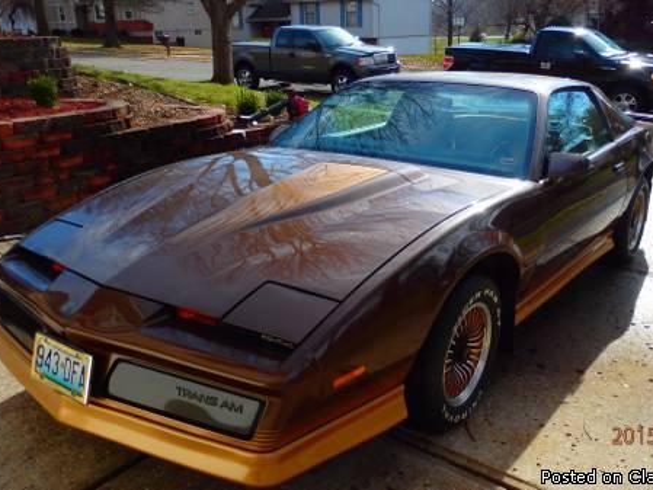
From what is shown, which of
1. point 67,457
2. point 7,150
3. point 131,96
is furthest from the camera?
point 131,96

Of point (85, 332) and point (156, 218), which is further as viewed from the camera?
point (156, 218)

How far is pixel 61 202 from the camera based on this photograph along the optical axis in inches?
209

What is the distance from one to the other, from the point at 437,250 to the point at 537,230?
90 cm

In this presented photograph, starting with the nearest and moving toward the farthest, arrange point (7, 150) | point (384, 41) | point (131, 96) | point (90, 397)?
point (90, 397), point (7, 150), point (131, 96), point (384, 41)

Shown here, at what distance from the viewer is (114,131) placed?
562cm

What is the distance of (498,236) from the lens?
8.91ft

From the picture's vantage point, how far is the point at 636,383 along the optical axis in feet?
10.2

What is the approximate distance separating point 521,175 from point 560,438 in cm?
118

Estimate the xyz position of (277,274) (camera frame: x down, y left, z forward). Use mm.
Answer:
(94, 159, 2177)

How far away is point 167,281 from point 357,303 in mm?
620

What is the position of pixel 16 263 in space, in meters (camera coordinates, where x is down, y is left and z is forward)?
(0.07, 1.20, 2.65)

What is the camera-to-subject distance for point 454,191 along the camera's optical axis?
2.87 m

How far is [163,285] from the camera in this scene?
217 centimetres

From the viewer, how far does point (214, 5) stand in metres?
12.3

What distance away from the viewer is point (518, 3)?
36.0 meters

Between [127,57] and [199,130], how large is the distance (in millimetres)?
21774

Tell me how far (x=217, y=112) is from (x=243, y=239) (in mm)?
4329

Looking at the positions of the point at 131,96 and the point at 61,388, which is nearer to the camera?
the point at 61,388

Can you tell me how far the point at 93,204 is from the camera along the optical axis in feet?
9.68

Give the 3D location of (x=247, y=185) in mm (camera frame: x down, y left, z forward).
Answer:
(-257, 337, 2911)

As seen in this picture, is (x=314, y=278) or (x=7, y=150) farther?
(x=7, y=150)

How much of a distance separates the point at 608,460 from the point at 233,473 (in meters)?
1.52
